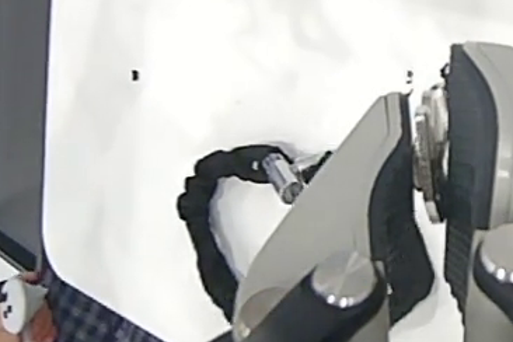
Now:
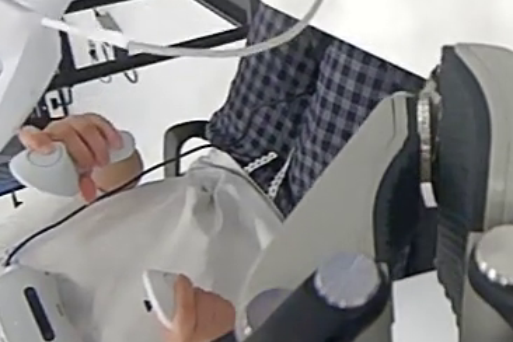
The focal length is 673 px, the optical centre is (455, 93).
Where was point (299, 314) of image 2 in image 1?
on the gripper
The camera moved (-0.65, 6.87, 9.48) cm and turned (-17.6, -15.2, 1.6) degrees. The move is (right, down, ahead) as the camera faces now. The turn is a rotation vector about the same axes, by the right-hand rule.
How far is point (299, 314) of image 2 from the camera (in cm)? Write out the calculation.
Same point in image 1: it moves with the camera, so can't triangulate
Depth by eye ≈ 7.9 cm
